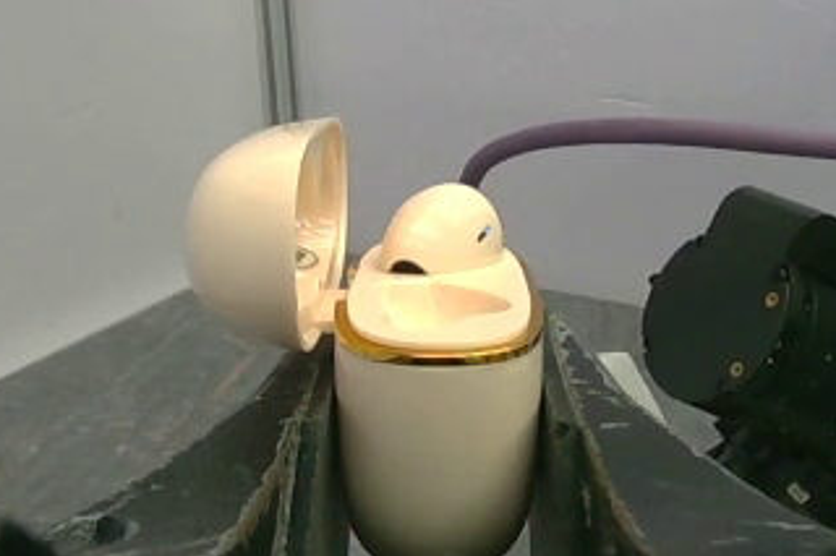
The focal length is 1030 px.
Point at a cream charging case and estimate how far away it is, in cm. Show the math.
Location: (434, 348)
Edge pixels: (263, 132), (521, 525)
Span in pixels = √((521 − 263)² + (525 − 132)²) = 470 px
Actual span ≈ 5.2 cm
Distance from the camera = focal length × actual span / span in pixels = 1030 × 5.2 / 470 = 11.4 cm
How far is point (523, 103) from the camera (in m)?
0.919
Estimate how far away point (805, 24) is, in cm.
78.1
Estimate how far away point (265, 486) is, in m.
0.087
